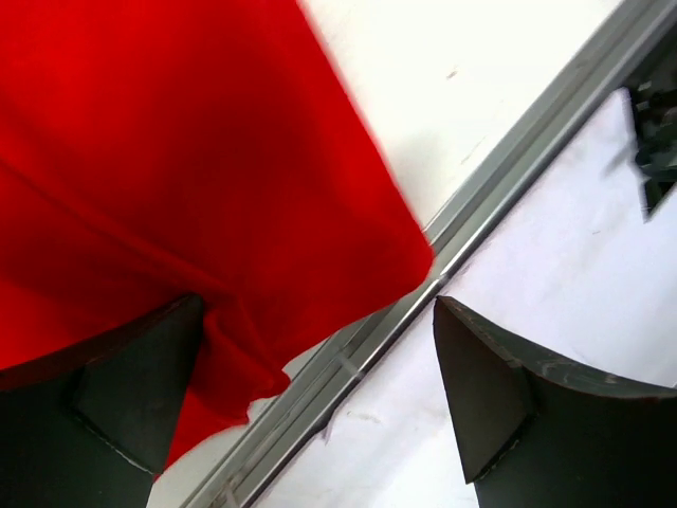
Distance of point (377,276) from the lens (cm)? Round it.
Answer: 17 cm
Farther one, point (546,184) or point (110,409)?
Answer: Point (546,184)
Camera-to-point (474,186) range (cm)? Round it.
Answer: 19 cm
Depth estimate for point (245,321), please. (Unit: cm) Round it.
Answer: 15 cm
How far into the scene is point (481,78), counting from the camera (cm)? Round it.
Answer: 17 cm
